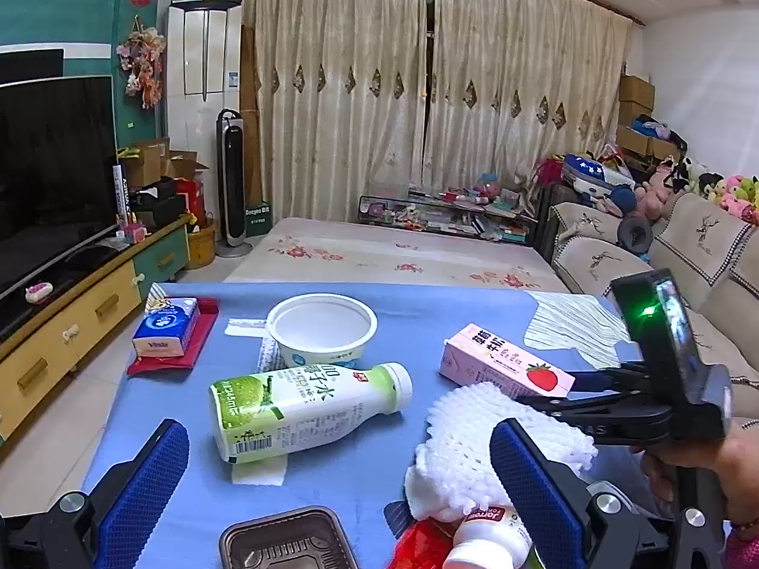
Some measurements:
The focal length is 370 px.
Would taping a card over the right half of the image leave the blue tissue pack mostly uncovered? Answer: Yes.
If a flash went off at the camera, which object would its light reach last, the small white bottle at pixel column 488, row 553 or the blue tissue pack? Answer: The blue tissue pack.
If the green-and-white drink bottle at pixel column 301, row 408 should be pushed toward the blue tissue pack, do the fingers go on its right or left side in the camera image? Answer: Right.
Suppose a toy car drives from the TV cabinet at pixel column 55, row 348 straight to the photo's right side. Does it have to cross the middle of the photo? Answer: Yes.
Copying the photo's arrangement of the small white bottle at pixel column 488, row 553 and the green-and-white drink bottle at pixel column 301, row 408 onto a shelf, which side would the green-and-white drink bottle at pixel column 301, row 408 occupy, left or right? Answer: Left.
